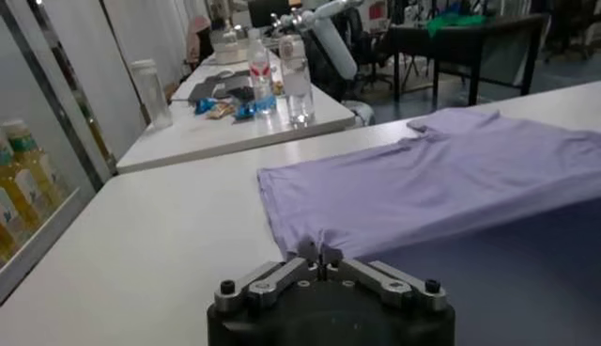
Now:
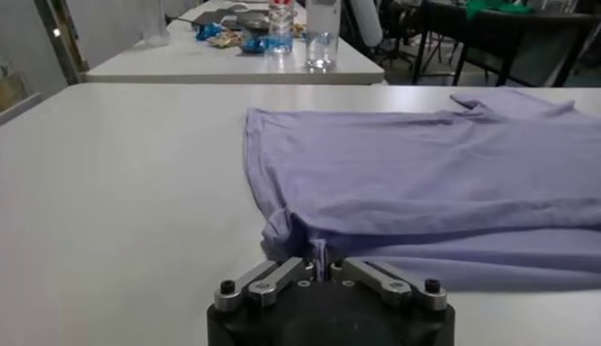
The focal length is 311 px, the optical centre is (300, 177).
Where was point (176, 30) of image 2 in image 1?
[176, 108]
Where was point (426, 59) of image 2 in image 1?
[404, 76]
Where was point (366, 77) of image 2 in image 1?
[340, 123]
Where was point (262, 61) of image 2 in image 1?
[254, 125]
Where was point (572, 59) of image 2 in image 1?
[533, 54]
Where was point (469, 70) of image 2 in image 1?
[446, 79]
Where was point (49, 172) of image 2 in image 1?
[117, 252]
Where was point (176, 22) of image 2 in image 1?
[175, 102]
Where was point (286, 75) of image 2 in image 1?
[276, 135]
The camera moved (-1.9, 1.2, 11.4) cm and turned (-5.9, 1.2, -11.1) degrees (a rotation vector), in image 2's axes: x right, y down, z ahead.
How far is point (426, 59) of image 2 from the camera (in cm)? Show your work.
Match in image 1: (404, 76)
Lens distortion: small
Corrected for the turn = (404, 76) rotated by (5.9, -1.2, 11.1) degrees = (422, 63)
Disparity in x = 422 - 426 = -4 px, too small to triangulate
Depth: about 367.7 cm
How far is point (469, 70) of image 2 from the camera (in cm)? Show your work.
Match in image 1: (446, 79)
Lens distortion: small
Corrected for the turn = (446, 79) rotated by (5.9, -1.2, 11.1) degrees = (462, 75)
Disparity in x = 462 - 469 = -7 px, too small to triangulate
Depth: about 363.5 cm
